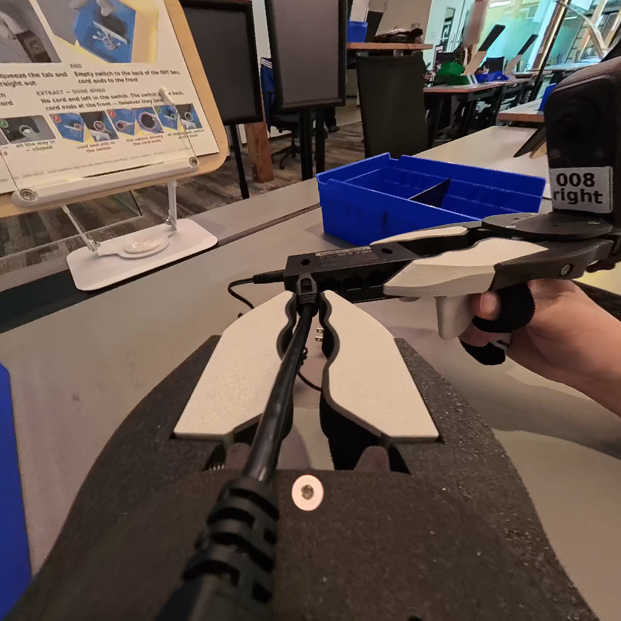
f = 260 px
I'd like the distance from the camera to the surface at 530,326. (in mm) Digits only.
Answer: 178
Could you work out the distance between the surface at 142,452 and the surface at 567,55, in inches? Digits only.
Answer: 300.4
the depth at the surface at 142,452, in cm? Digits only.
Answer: 5.9
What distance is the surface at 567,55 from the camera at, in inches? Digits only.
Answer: 175.3
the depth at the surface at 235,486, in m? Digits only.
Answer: 0.050
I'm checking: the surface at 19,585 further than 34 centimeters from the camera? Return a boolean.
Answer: false
